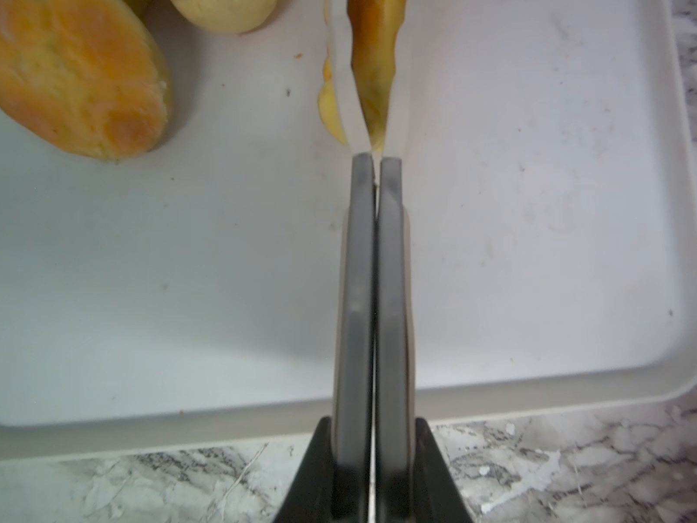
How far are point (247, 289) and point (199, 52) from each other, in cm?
approx 12.0 cm
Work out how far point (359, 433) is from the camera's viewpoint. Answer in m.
Approximately 0.064 m.
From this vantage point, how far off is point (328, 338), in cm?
I'd estimate 15.0 cm.
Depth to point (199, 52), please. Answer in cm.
Close to 16.2 cm.
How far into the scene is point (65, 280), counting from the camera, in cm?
Roughly 15.9 cm from the viewpoint.
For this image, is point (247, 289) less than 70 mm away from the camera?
no
